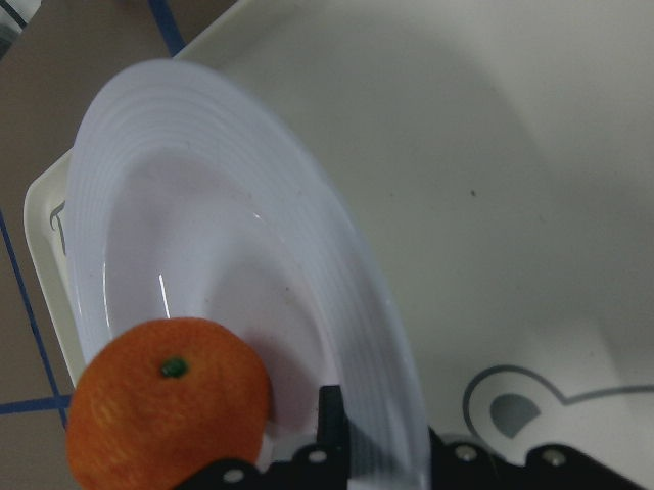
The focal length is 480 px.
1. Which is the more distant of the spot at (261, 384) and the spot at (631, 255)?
spot at (261, 384)
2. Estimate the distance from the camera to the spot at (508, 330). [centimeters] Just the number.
15.3
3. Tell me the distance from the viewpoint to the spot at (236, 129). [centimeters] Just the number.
13.6
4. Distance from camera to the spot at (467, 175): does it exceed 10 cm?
yep
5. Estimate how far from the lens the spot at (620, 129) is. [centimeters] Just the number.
12.6
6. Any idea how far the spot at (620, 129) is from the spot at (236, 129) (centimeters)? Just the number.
10.5
